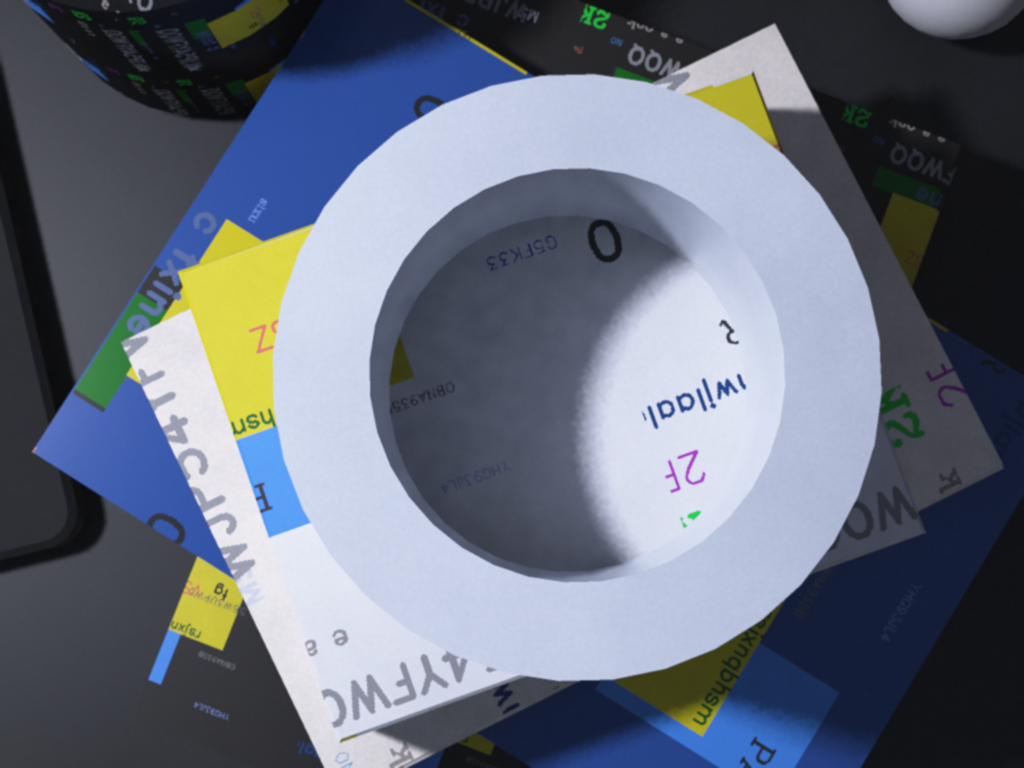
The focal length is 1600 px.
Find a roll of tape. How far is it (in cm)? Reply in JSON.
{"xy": [659, 193], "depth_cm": 30.1}
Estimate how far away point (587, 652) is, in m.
0.288
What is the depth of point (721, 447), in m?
0.339
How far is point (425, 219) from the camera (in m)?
0.294
